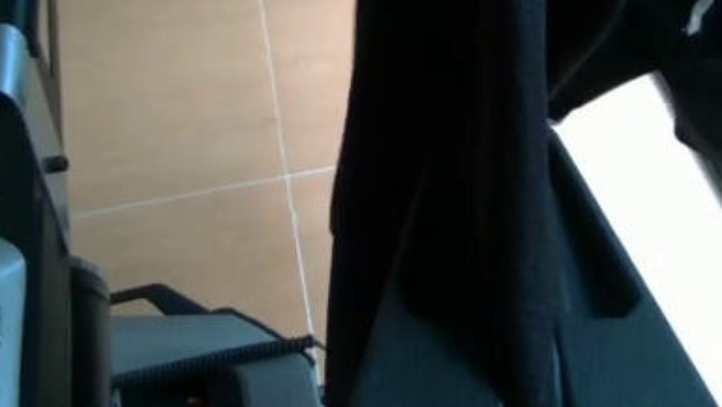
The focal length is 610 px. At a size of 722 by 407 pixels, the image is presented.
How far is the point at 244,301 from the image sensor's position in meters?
1.18

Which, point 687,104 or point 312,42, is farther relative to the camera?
point 312,42

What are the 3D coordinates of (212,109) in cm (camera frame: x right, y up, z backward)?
(-31.4, 20.6, -136.4)

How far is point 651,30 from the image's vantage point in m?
0.51

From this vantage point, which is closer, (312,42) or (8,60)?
(8,60)

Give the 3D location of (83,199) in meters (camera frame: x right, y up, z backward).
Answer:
(-0.541, 0.011, -1.287)

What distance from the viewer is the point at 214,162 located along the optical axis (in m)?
1.31

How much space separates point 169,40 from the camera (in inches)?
57.04

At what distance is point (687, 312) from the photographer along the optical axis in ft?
3.70

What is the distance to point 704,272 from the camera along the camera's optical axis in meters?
1.16

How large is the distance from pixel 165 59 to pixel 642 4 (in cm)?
116.9

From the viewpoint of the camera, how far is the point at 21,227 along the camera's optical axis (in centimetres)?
34.2

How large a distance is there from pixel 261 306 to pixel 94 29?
0.79 m

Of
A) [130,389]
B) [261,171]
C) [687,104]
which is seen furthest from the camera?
[261,171]

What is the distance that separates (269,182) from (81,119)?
0.44 m

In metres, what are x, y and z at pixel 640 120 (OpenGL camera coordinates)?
(0.648, 0.189, -1.312)

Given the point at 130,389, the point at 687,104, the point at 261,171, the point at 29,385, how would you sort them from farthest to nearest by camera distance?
1. the point at 261,171
2. the point at 130,389
3. the point at 687,104
4. the point at 29,385

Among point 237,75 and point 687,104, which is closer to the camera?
point 687,104

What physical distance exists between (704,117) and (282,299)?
82.0cm

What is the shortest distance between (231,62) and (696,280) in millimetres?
1113

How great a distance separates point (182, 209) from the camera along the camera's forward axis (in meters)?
1.27

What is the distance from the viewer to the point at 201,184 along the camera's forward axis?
128.9cm

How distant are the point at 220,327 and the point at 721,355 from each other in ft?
2.98
